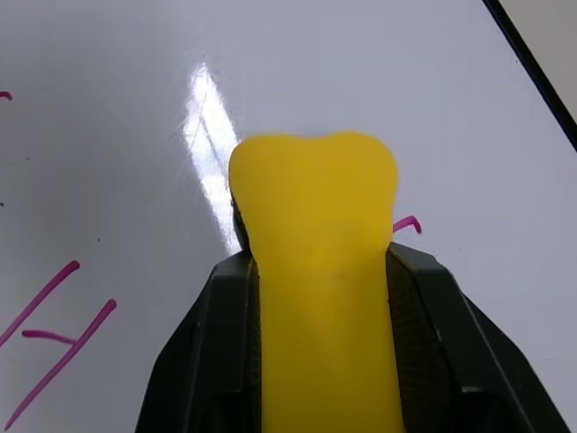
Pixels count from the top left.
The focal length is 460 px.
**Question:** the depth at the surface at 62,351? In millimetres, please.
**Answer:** Roughly 105 mm.

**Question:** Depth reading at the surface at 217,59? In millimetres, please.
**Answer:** Roughly 130 mm.

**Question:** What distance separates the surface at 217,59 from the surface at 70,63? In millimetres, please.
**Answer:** Roughly 41 mm.

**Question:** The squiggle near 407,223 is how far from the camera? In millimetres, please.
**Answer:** Roughly 120 mm.

